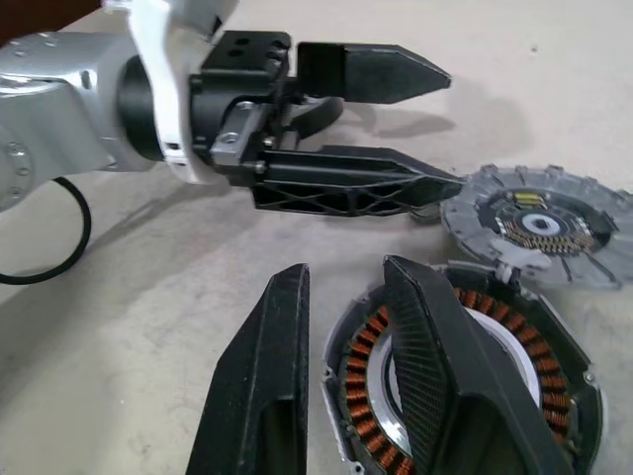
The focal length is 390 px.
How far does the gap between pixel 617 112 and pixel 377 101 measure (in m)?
0.130

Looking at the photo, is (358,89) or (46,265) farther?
(46,265)

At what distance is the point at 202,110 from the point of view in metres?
0.146

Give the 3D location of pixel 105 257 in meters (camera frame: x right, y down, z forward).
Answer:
(-0.136, 0.013, 0.256)

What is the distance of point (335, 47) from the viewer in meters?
0.190

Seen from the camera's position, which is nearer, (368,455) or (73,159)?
(368,455)

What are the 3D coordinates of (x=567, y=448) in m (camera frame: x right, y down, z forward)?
(0.077, 0.063, 0.116)

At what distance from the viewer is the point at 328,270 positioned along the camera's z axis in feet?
0.660

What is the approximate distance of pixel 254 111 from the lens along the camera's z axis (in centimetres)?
14.5

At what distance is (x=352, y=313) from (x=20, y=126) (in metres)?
0.153

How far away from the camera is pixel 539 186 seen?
18.1 cm

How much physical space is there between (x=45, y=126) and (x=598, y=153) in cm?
25.6

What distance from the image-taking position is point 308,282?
9.4 cm

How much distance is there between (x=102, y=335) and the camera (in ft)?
0.721

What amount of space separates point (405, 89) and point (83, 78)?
0.479 ft

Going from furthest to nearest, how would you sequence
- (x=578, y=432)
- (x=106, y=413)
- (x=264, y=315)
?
1. (x=106, y=413)
2. (x=578, y=432)
3. (x=264, y=315)

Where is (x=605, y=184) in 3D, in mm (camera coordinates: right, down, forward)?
(140, -25, 183)

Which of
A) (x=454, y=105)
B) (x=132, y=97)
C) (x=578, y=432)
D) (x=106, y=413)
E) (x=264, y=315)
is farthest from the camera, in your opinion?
(x=454, y=105)

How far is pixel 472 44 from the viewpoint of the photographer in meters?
0.280

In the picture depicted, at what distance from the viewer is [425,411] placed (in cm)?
6.9

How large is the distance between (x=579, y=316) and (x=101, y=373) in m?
0.228

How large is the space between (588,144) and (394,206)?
12.9 cm

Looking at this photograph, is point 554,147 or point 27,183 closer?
point 27,183
